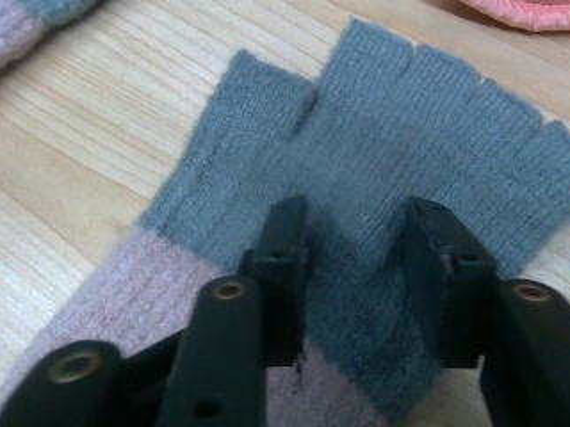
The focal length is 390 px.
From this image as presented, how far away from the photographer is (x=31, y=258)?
123 millimetres

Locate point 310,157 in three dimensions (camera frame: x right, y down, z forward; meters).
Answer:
(0.007, -0.015, 0.102)

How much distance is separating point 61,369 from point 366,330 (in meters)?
0.057

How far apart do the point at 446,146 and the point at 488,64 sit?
5.9cm

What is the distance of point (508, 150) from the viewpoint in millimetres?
95

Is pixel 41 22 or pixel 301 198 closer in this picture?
pixel 301 198

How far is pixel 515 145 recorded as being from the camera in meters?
0.095

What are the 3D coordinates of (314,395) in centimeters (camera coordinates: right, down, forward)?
(0.6, 3.8, 8.1)

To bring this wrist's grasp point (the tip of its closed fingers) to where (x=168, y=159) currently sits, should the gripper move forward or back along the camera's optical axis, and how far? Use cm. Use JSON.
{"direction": "forward", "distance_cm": 1.9}

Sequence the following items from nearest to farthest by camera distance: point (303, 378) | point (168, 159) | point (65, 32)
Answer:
point (303, 378) → point (168, 159) → point (65, 32)

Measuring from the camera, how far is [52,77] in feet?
0.475

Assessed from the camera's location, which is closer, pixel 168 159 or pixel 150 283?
pixel 150 283

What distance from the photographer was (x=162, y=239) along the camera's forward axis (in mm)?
115

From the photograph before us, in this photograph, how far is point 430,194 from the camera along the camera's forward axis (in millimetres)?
95

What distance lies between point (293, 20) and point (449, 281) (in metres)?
0.119

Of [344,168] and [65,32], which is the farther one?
[65,32]

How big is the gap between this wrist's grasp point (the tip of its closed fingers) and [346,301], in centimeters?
2.7

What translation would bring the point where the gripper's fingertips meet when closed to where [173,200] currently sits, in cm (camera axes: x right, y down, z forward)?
(-5.2, -1.0, 0.9)

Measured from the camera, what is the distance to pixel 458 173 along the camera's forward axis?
3.75 inches

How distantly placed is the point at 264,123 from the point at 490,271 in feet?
0.222

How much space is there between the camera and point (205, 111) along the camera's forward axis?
0.123 meters

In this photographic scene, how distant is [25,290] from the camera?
12.0cm

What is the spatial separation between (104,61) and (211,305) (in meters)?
0.120

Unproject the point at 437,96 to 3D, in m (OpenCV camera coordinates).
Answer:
(0.042, -0.032, 0.103)

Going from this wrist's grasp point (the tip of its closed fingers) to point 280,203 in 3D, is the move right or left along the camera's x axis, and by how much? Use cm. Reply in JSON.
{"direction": "left", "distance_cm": 1.9}

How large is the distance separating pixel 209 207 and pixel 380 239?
45 mm

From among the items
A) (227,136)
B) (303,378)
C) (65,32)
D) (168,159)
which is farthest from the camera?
(65,32)
